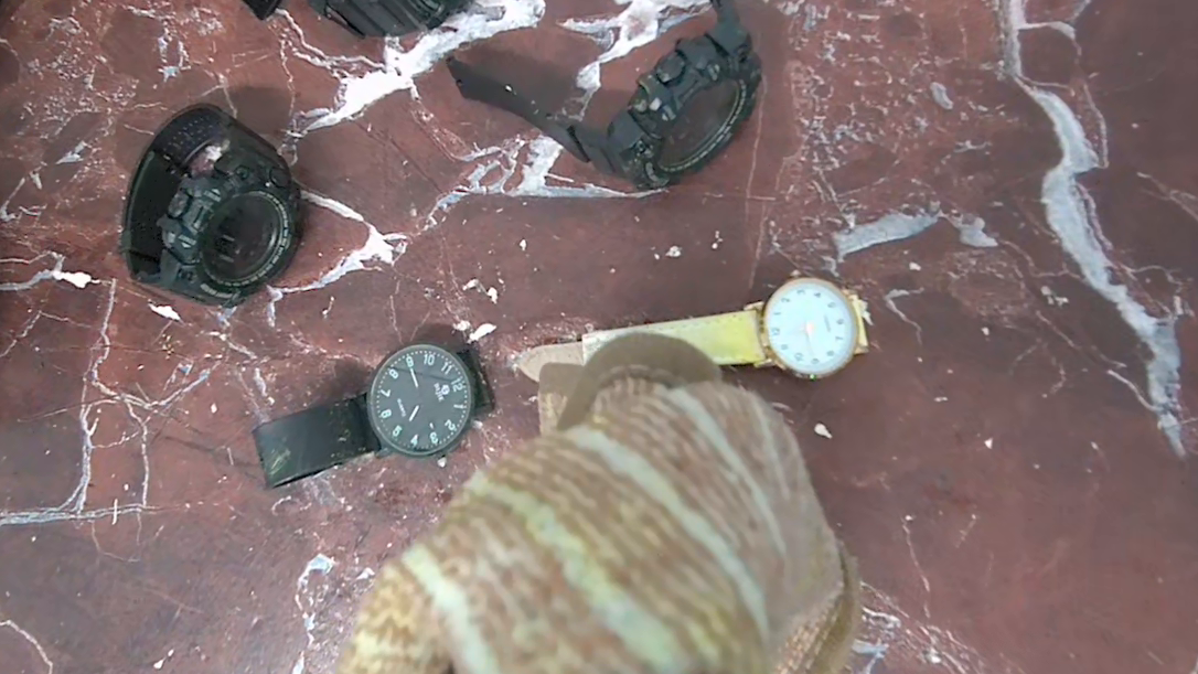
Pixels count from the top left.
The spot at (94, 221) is 0 mm above the table.
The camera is 274 mm above the table.
